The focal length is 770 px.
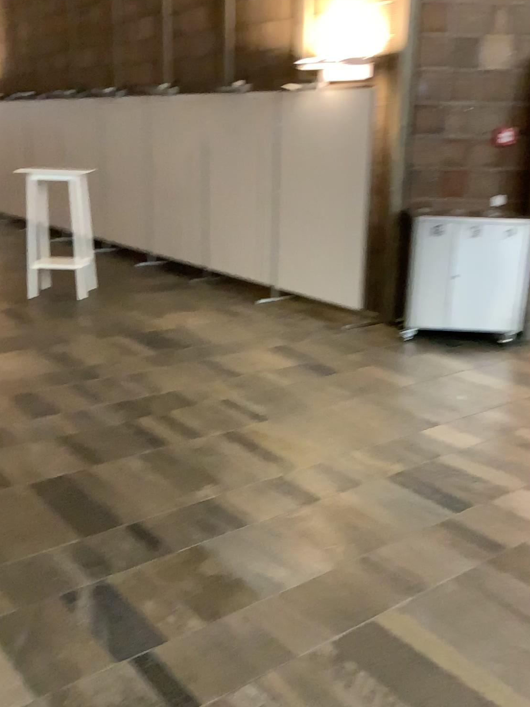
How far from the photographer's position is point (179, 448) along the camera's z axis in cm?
393

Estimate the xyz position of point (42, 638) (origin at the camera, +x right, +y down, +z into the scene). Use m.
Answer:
(-0.70, 0.90, 2.44)

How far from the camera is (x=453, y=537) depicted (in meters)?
3.10

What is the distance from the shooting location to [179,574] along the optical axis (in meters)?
2.82

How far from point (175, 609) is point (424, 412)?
2.34 meters

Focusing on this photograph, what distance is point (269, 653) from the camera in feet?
7.84

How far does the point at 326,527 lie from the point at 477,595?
0.70 metres

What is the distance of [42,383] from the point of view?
485cm

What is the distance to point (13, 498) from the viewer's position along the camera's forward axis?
3.37 meters

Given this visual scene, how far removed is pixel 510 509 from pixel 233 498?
1.22m

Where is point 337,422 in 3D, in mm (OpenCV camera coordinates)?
(411, 393, 4318)

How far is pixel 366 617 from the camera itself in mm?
2579

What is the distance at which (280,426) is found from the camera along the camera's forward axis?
4.25 meters

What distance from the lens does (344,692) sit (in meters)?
2.23

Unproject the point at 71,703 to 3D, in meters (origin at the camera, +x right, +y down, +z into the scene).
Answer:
(-0.54, 0.98, 2.17)
